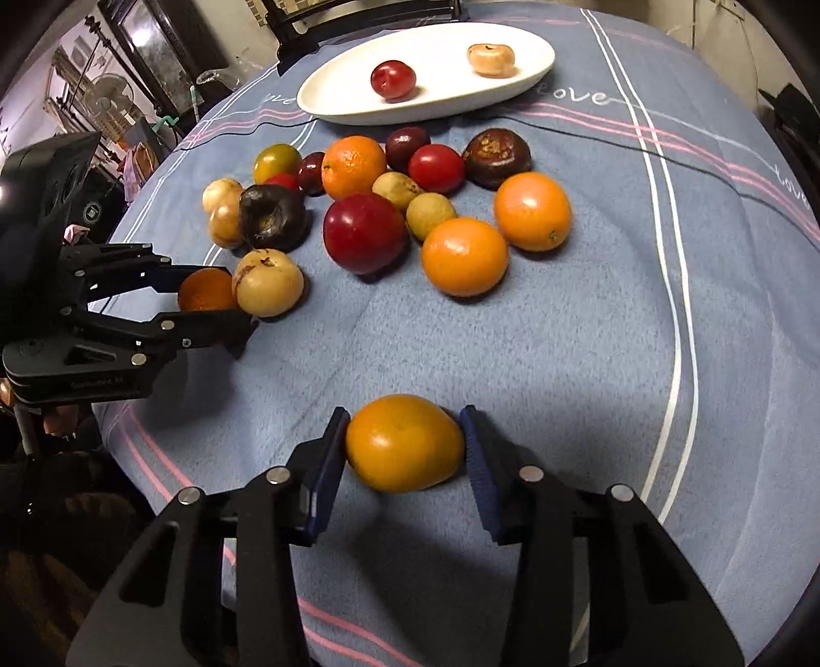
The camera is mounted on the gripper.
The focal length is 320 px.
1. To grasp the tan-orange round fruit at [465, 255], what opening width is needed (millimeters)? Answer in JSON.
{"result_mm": 37}
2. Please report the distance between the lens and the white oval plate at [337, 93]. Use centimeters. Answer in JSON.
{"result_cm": 25.7}
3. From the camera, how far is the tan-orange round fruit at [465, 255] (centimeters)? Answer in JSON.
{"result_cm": 12.0}
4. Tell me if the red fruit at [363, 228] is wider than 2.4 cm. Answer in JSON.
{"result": true}
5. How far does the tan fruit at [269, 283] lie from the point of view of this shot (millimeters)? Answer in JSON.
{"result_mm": 145}
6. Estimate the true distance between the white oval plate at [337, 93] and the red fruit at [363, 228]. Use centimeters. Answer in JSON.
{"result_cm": 24.9}
